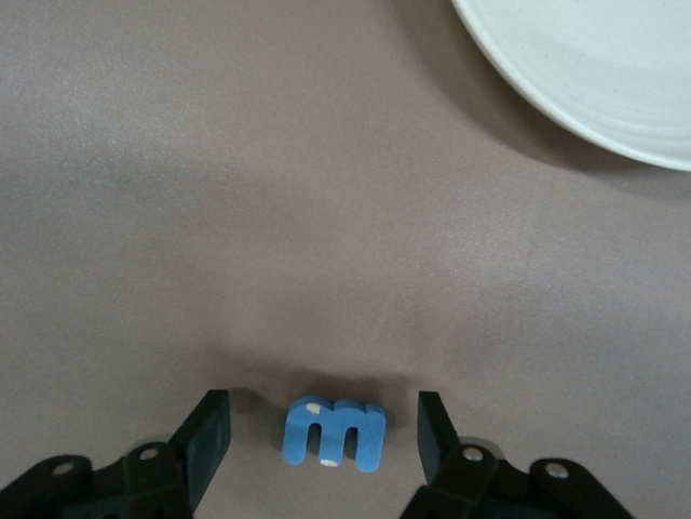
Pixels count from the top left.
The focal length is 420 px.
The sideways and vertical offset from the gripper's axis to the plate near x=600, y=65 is 10.0 cm to the right and 13.4 cm up.
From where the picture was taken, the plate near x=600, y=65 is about 14.8 cm away.
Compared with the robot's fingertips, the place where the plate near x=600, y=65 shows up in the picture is higher.
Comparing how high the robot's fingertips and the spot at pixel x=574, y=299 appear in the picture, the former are lower.
